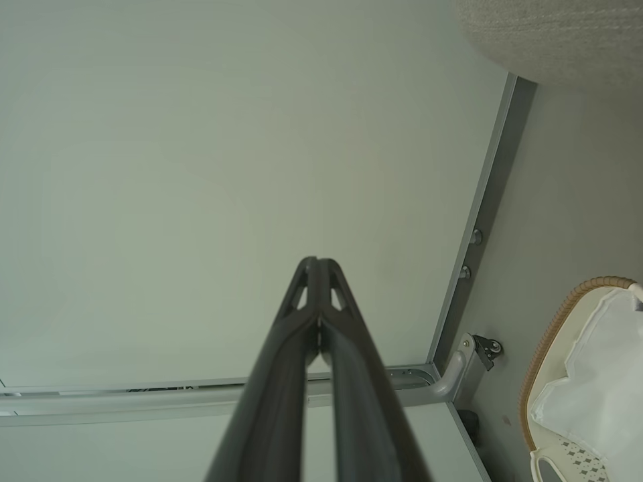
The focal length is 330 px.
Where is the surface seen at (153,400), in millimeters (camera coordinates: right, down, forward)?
(-412, 392, 778)

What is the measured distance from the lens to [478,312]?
2.699 feet

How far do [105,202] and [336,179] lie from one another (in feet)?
1.440

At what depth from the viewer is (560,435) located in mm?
450

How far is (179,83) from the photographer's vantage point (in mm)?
523

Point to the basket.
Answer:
(555, 320)

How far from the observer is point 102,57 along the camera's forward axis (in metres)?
0.485

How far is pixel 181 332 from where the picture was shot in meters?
0.766

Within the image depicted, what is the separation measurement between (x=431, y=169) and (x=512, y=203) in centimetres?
19.4

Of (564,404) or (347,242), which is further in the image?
(347,242)

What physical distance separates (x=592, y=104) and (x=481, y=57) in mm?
187

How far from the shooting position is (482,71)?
1.894 ft

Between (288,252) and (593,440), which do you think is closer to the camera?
(593,440)

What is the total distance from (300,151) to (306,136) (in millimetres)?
29

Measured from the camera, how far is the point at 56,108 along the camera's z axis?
0.503 metres

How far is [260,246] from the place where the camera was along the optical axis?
69.0cm

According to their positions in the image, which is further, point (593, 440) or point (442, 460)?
point (442, 460)

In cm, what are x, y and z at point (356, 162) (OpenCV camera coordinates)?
(6.8, -15.1, 63.2)
